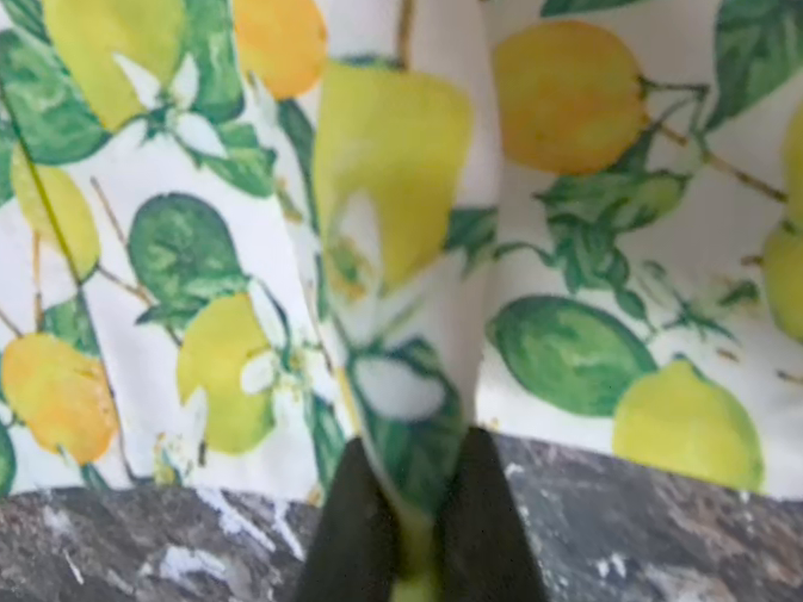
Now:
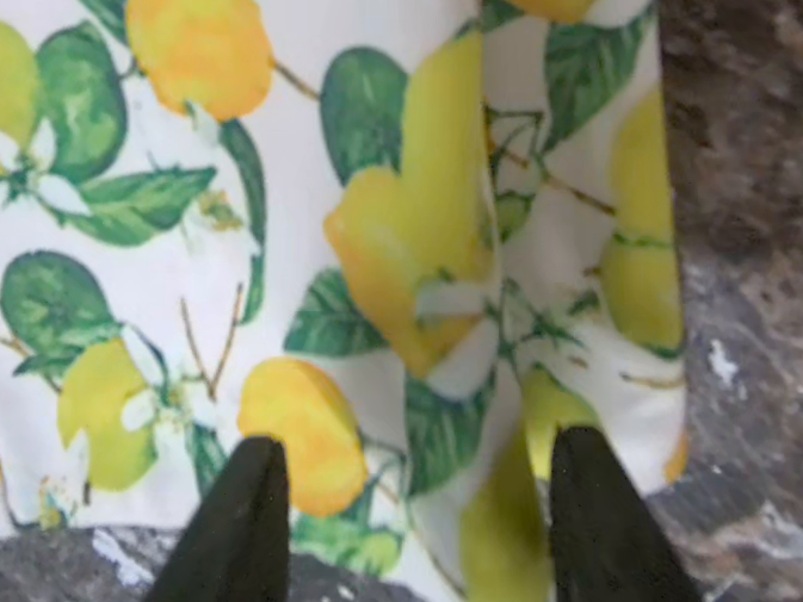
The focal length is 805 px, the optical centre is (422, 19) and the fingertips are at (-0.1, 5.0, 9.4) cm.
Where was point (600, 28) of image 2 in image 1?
out of view
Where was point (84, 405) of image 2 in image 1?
[204, 362]
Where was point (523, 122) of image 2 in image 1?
[684, 96]
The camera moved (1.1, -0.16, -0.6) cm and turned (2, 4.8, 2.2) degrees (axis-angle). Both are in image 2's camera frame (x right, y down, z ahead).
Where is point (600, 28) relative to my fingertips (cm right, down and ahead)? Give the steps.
Same point in image 1: out of view, so can't triangulate
Estimated depth ~ 10.1 cm
Right of the camera = (x - centre x) * depth / focal length = (600 - 422) * 10.1 / 805 = 2.2 cm
Down from the camera = (y - centre y) * depth / focal length = (28 - 19) * 10.1 / 805 = 0.1 cm
From the fingertips = (right, down, depth) - fingertips = (2.2, 0.1, 10.1) - (-0.1, 5.0, 9.4) = (2.3, -4.9, 0.7) cm
Is that point where the fingertips would close? no
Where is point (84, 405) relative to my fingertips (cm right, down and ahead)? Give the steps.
Same point in image 1: (204, 362)
Lens distortion: small
Without the rotation = (204, 362) rotated by (-2, -4.8, -2.2) degrees = (140, 415)
Parallax in x = 140 - 84 = 56 px
Pixels from centre = 140 - 422 = -282 px
Depth = (focal length * move right - pixels from centre * move ahead) / parallax = (805 * 1.1 - (-282) * (-0.6)) / 56 = (885.5 - 169.2) / 56 = 716.3 / 56 = 12.8 cm
Right of the camera ~ -5.4 cm
Down from the camera ~ 5.8 cm
From the fingertips = (right, down, depth) - fingertips = (-5.4, 5.8, 12.8) - (-0.1, 5.0, 9.4) = (-5.3, 0.8, 3.4) cm
Is that point where the fingertips would close? no
